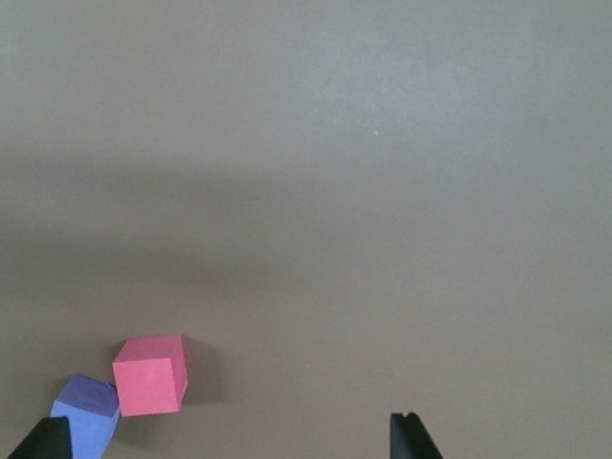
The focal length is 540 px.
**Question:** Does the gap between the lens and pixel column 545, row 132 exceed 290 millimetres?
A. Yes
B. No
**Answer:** A

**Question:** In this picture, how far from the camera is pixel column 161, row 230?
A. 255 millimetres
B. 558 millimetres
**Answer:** B

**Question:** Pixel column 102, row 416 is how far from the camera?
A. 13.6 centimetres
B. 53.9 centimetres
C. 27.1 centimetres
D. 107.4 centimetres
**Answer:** B

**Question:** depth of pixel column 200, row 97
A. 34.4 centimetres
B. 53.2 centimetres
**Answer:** B

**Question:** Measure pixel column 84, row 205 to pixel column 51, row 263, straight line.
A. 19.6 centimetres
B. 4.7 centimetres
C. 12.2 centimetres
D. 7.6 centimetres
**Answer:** D

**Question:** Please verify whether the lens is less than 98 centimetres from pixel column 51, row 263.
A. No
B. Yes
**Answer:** B

